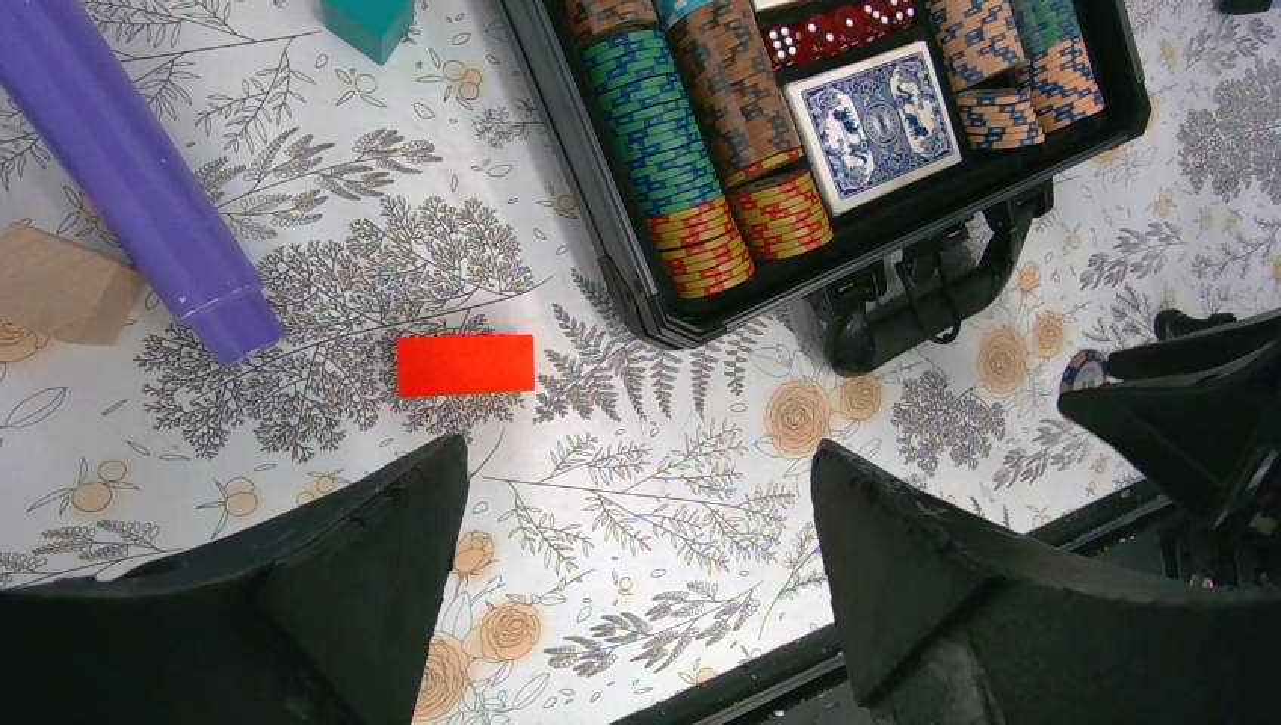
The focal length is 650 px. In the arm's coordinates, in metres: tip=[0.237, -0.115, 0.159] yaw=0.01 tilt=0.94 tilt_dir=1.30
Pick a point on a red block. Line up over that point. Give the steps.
Red block: pixel (446, 366)
Spot straight below the gripper: (520, 418)
Error right in the picture ≈ -0.033 m
Error up in the picture ≈ 0.021 m
Picture right, in the arm's axes = (cos(yaw), sin(yaw)) = (cos(0.01), sin(0.01)) = (1.000, 0.010)
Picture up, in the arm's axes = (-sin(yaw), cos(yaw)) = (-0.010, 1.000)
Move = error right × picture right + error up × picture up = -0.033 × (1.000, 0.010) + 0.021 × (-0.010, 1.000) = (-0.033, 0.021) m
Target = tip + move = (0.237, -0.115) + (-0.033, 0.021) = (0.204, -0.094) m
Length of the move = √((-0.033)² + 0.021²) = 0.039 m
Lined up before the move (within 0.02 m)? 0.039 ≥ 0.02, so no
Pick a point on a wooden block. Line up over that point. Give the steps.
Wooden block: pixel (68, 290)
Spot straight below the gripper: (520, 418)
Error right in the picture ≈ -0.151 m
Error up in the picture ≈ 0.045 m
Picture right, in the arm's axes = (cos(yaw), sin(yaw)) = (cos(0.01), sin(0.01)) = (1.000, 0.010)
Picture up, in the arm's axes = (-sin(yaw), cos(yaw)) = (-0.010, 1.000)
Move = error right × picture right + error up × picture up = -0.151 × (1.000, 0.010) + 0.045 × (-0.010, 1.000) = (-0.151, 0.043) m
Target = tip + move = (0.237, -0.115) + (-0.151, 0.043) = (0.086, -0.072) m
Length of the move = √((-0.151)² + 0.043²) = 0.157 m
Lined up before the move (within 0.02 m)? 0.157 ≥ 0.02, so no
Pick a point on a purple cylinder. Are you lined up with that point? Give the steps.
Purple cylinder: pixel (64, 79)
Spot straight below the gripper: (520, 418)
Error right in the picture ≈ -0.152 m
Error up in the picture ≈ 0.112 m
Picture right, in the arm's axes = (cos(yaw), sin(yaw)) = (cos(0.01), sin(0.01)) = (1.000, 0.010)
Picture up, in the arm's axes = (-sin(yaw), cos(yaw)) = (-0.010, 1.000)
Move = error right × picture right + error up × picture up = -0.152 × (1.000, 0.010) + 0.112 × (-0.010, 1.000) = (-0.153, 0.110) m
Target = tip + move = (0.237, -0.115) + (-0.153, 0.110) = (0.084, -0.005) m
Length of the move = √((-0.153)² + 0.110²) = 0.188 m
Lined up (within 0.02 m)? 0.188 ≥ 0.02, so no
